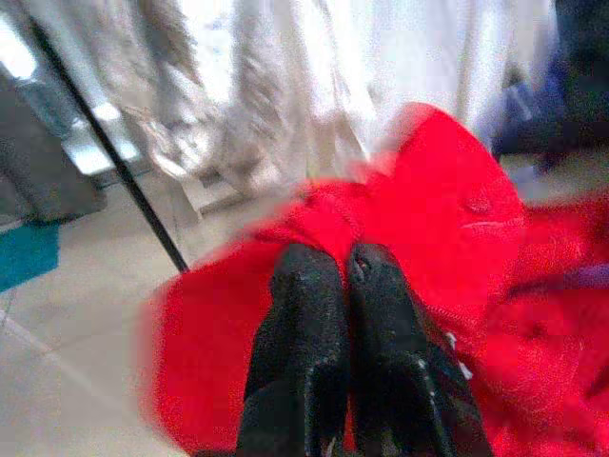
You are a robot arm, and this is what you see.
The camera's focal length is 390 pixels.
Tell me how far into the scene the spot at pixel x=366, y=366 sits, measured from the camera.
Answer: Depth: 64 mm.
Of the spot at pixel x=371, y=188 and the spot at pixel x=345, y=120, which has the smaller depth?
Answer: The spot at pixel x=371, y=188, it seems.
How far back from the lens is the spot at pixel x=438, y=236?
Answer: I'd say 114 mm.
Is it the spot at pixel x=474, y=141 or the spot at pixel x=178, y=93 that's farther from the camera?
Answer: The spot at pixel x=178, y=93 sits farther back.
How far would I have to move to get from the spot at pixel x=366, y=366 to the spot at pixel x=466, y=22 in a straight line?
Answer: Roughly 676 mm.
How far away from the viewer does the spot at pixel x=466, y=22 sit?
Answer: About 594 mm from the camera.
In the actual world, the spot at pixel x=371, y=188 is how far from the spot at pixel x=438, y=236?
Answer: The distance is about 24 mm.
